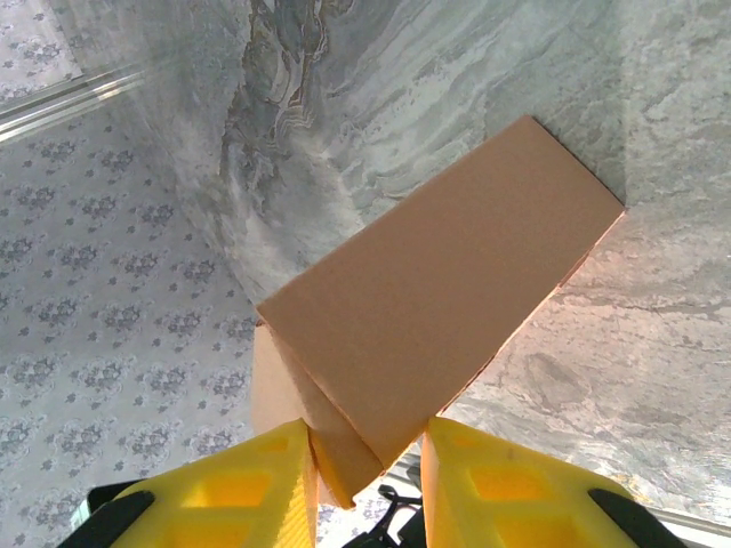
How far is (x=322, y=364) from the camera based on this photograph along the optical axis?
3.45 inches

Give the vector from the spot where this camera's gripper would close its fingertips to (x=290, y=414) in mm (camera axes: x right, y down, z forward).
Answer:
(-18, -4, 5)

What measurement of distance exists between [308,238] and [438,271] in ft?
0.799

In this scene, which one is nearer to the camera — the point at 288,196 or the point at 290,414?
the point at 290,414

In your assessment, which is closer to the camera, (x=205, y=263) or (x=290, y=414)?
(x=290, y=414)

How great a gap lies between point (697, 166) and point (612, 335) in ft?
0.233

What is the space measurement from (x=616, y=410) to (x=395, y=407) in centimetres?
13.6

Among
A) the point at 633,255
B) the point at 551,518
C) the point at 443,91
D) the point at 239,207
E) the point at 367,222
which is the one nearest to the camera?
the point at 551,518

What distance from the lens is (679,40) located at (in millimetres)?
95

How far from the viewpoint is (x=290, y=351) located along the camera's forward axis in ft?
0.288

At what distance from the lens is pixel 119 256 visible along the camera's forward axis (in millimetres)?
685

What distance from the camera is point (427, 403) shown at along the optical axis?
0.292ft

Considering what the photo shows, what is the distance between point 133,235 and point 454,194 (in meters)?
0.709

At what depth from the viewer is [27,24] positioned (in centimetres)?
59.9

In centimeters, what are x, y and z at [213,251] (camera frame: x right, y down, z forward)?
(-25.1, -3.7, 72.6)

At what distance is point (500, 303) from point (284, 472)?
5.9cm

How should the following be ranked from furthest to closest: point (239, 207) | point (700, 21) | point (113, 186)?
point (113, 186) > point (239, 207) > point (700, 21)

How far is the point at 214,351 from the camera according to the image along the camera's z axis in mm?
682

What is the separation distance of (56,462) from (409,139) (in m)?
0.666

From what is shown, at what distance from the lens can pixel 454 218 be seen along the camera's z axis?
0.107m

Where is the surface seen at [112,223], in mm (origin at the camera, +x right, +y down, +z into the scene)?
(-401, -81, 697)

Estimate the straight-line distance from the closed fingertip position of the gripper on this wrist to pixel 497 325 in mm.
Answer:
37

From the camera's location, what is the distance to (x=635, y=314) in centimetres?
14.5

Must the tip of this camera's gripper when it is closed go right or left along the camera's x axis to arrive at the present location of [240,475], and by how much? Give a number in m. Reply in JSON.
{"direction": "left", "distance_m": 0.021}

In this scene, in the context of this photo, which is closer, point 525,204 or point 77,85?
point 525,204

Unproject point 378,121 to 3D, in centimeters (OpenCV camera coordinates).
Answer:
(0.5, -6.6, 19.2)

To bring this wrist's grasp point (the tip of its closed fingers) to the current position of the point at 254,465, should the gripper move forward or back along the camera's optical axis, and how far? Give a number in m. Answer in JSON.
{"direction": "back", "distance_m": 0.021}
